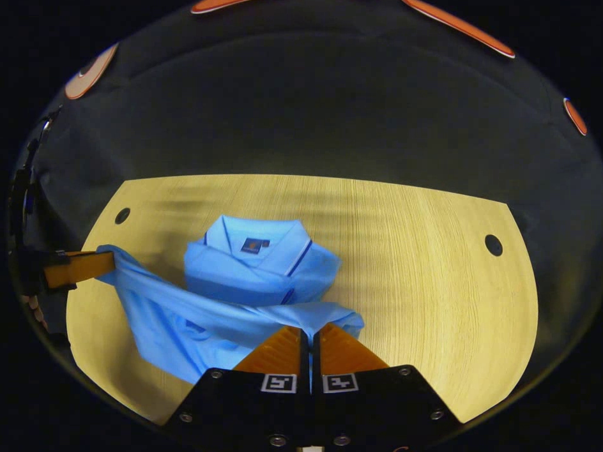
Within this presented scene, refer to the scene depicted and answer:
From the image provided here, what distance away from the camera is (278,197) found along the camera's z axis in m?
0.365

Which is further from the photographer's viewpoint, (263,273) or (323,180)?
(323,180)

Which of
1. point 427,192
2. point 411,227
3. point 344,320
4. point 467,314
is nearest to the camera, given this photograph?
point 344,320

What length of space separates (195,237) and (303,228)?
186mm

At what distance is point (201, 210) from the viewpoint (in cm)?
35.1

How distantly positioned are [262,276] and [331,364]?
190 millimetres

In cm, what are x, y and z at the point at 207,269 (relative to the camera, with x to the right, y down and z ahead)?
(-13.7, 7.1, 26.8)

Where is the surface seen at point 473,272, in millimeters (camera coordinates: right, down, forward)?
(297, 90, 246)

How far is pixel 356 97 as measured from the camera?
21.7 centimetres

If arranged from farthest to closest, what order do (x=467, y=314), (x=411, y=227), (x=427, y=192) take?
(x=427, y=192), (x=411, y=227), (x=467, y=314)

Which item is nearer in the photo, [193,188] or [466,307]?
[466,307]

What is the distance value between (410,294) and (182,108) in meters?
0.483

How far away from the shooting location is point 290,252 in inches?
11.06

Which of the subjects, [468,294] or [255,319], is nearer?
[255,319]

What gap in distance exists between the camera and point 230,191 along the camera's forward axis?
0.381m

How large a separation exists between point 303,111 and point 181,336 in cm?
38.5

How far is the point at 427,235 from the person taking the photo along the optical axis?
0.984 feet

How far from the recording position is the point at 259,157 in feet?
1.164

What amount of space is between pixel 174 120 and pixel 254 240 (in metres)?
0.286

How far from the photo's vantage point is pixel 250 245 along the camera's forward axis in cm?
29.9

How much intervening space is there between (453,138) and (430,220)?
0.180 meters

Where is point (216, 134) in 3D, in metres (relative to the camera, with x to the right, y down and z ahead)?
(-0.148, -0.181, 0.295)

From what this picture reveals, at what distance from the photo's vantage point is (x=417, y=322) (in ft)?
0.694
